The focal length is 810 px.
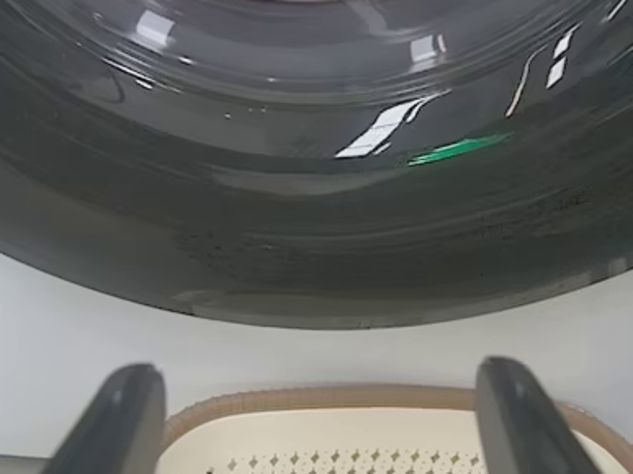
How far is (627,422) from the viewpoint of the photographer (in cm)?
49.6

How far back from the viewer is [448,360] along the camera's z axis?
1.487 ft

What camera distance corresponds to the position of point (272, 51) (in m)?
0.358

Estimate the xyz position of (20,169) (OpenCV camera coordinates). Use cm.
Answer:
(-12.1, -2.7, 32.7)

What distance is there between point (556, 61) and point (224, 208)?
0.481ft

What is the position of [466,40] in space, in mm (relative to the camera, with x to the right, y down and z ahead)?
(63, -82, 338)

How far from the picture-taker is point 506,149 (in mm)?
320

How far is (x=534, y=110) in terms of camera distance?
0.316 metres

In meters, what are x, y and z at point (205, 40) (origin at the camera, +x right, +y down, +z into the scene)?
(-0.050, -0.088, 0.361)

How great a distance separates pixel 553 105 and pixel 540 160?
2.2 centimetres

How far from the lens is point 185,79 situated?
1.142 ft

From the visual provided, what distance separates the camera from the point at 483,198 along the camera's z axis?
0.326m

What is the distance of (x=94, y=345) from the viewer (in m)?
0.455

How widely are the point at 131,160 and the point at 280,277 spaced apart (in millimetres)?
81

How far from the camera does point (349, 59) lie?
0.352 m

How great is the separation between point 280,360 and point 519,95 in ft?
0.702

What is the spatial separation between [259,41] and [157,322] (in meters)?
0.168
